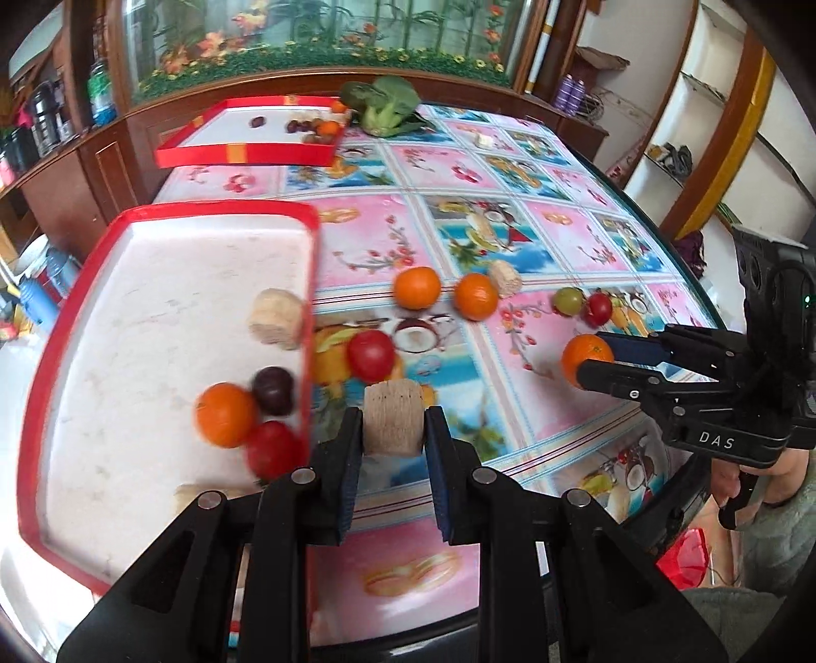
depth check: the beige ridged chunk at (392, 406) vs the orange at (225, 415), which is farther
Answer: the orange
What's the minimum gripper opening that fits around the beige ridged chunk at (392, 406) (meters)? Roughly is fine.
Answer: 0.02 meters
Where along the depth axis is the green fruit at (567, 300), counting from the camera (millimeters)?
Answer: 242 millimeters
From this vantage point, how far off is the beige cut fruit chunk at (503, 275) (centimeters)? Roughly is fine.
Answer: 24 centimeters
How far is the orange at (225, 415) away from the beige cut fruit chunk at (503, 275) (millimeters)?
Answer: 219 millimeters
